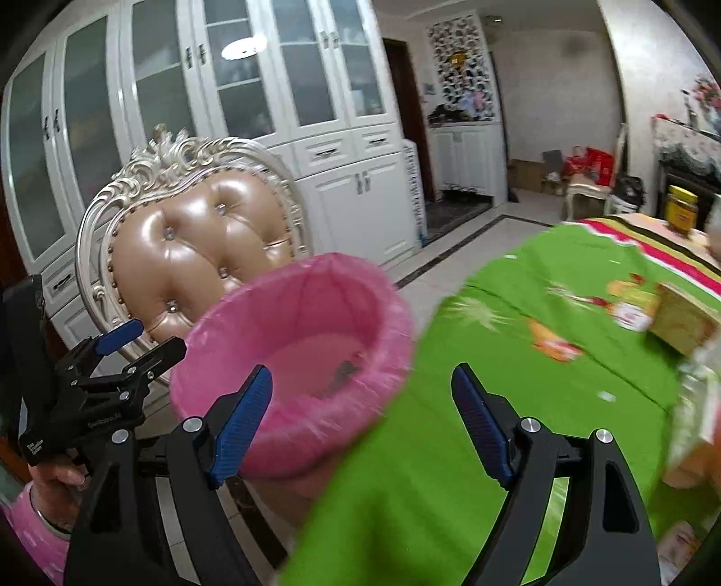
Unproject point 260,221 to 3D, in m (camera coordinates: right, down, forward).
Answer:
(-0.220, -0.166, 0.557)

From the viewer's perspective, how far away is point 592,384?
16.6cm

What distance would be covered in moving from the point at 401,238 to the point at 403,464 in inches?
75.50

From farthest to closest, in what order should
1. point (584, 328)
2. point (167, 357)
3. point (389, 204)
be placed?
point (389, 204) > point (584, 328) > point (167, 357)

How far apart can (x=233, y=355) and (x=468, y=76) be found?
11.612 feet

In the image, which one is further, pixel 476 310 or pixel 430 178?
pixel 430 178

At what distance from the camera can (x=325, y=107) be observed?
1.27 metres

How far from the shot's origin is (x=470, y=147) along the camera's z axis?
2.58 m

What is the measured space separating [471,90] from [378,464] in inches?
140.11

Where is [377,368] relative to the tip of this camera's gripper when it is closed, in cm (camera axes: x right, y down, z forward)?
(1.0, 1.3, 6.4)

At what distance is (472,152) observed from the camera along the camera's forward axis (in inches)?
102.27

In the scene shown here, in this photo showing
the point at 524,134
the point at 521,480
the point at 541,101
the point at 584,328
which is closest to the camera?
the point at 521,480

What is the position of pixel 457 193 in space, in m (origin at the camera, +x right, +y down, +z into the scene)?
(1.138, -1.260, 3.044)

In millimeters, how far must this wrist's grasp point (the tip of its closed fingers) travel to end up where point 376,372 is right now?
64

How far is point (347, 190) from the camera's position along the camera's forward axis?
1549mm

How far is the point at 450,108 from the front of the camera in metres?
2.66

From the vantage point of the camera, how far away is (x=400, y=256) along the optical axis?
2.04 meters

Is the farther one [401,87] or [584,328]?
[401,87]

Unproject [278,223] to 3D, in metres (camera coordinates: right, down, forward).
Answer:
(-0.192, -0.171, 0.602)

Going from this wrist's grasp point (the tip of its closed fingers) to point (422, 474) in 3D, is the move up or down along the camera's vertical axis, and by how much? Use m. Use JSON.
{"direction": "down", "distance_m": 0.080}

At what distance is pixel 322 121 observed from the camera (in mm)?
1295

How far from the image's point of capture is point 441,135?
9.022 feet

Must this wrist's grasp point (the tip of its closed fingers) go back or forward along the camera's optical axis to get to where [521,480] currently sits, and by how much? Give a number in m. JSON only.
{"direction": "back", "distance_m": 0.078}

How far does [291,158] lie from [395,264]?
3.525ft

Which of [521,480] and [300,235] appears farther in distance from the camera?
[300,235]

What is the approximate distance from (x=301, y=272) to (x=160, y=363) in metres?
0.22

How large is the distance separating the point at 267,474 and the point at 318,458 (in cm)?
4.4
